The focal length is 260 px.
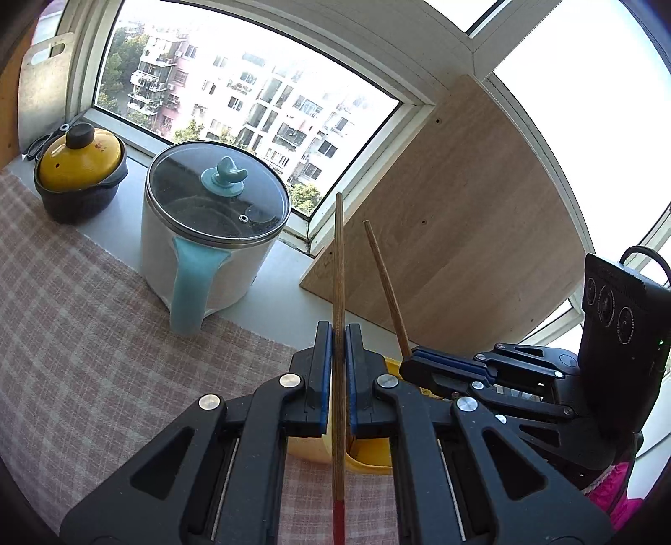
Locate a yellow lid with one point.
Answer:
(80, 176)

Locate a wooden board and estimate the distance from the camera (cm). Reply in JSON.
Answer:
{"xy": [461, 231], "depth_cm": 36.0}

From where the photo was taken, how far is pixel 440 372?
132 millimetres

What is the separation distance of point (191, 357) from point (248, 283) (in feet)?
0.391

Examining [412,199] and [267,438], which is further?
[412,199]

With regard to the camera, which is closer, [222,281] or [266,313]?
[222,281]

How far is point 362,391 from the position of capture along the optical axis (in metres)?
0.075

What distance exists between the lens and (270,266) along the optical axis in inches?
16.56

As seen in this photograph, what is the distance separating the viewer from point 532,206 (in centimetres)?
32.5

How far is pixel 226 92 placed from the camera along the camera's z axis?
0.344 metres

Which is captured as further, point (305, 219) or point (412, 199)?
point (305, 219)

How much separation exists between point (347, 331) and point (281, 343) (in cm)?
25.6

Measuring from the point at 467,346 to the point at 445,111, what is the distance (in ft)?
1.605

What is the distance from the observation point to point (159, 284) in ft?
0.790

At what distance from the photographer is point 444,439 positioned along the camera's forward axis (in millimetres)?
63

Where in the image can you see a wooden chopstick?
(339, 268)

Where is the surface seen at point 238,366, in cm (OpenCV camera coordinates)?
(-12.1, 12.5, 28.6)

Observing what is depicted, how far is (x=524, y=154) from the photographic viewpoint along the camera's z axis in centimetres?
28.0

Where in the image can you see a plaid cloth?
(84, 356)

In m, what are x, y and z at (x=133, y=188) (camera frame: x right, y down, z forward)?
(-0.348, -0.130, 0.328)

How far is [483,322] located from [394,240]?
0.296 meters

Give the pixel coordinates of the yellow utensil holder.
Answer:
(371, 461)
